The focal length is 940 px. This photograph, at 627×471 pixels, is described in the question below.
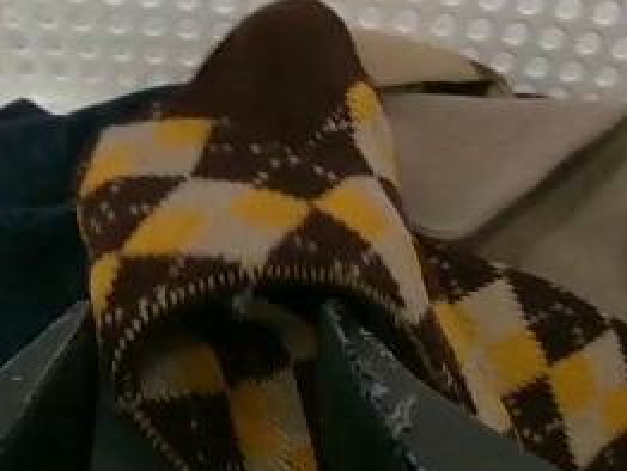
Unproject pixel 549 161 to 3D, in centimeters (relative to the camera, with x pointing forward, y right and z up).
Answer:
(23.0, 5.6, 1.8)

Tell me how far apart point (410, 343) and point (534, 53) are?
175 mm

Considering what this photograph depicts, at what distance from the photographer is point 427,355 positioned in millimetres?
154

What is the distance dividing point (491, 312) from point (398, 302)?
2.80 inches

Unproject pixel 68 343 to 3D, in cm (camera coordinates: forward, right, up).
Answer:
(12.9, -3.4, -1.5)

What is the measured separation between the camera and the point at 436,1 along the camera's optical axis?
0.936 feet

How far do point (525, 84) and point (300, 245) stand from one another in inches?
7.21

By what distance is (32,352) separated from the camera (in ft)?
0.404

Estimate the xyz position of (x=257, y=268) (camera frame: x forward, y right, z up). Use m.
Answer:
(0.141, -0.009, -0.005)

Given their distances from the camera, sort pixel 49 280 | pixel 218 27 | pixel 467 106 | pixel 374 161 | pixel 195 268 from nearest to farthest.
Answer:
pixel 195 268, pixel 374 161, pixel 49 280, pixel 467 106, pixel 218 27

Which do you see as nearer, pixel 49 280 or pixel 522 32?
pixel 49 280

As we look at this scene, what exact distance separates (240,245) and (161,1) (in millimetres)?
162

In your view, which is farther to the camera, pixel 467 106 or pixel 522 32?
pixel 522 32

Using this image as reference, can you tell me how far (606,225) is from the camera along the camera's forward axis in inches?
9.21

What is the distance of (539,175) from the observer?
8.99 inches

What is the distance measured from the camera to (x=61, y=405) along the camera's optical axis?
0.121m

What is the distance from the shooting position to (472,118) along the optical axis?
0.254m

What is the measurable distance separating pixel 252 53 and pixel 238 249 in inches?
2.50

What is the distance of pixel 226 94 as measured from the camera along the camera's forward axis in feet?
0.618

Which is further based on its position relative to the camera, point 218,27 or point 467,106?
point 218,27

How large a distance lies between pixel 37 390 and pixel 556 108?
174 mm

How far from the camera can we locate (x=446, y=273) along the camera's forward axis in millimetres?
217

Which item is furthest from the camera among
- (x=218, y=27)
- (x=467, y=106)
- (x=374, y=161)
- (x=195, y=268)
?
(x=218, y=27)
